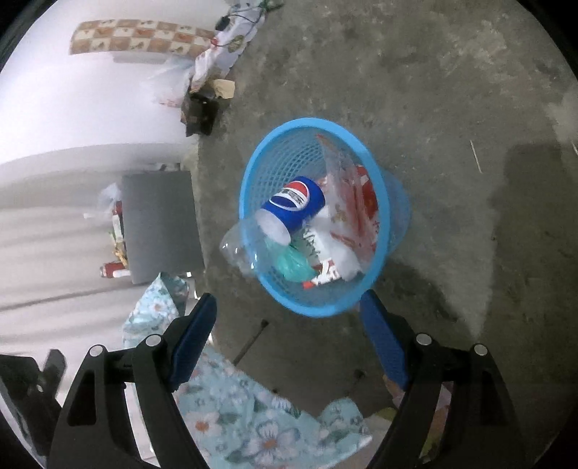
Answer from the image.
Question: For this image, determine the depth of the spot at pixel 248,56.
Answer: 63.3 centimeters.

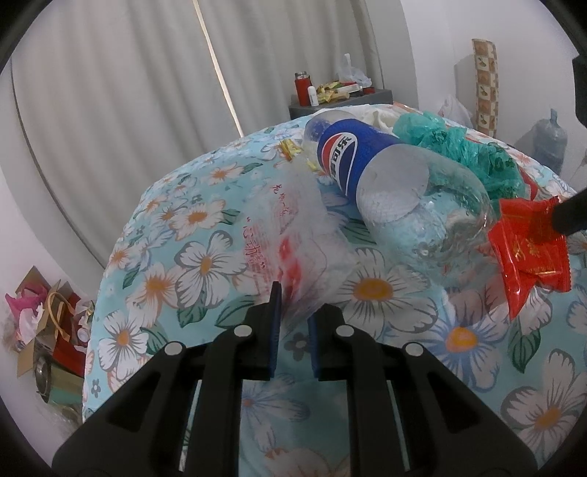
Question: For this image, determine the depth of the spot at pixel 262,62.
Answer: 85.7 centimeters.

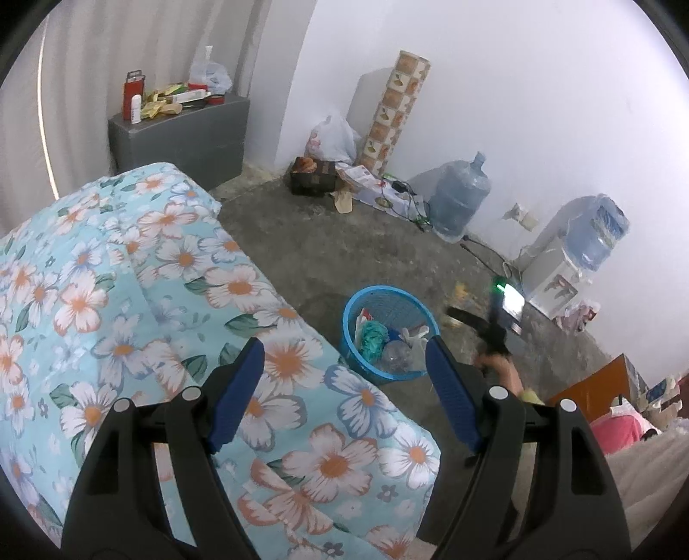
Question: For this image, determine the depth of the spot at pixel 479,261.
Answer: 131.1 centimeters.

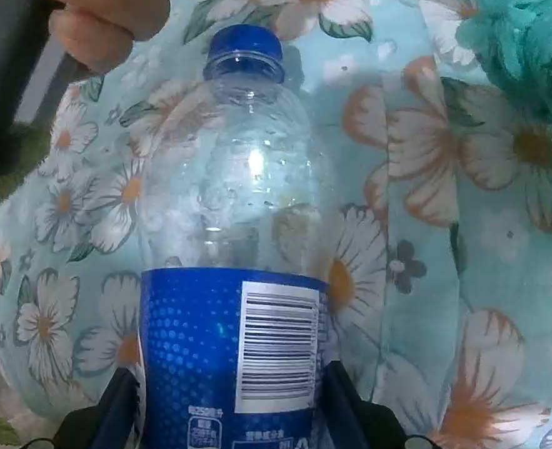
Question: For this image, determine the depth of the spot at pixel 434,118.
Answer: 14.0 centimeters.

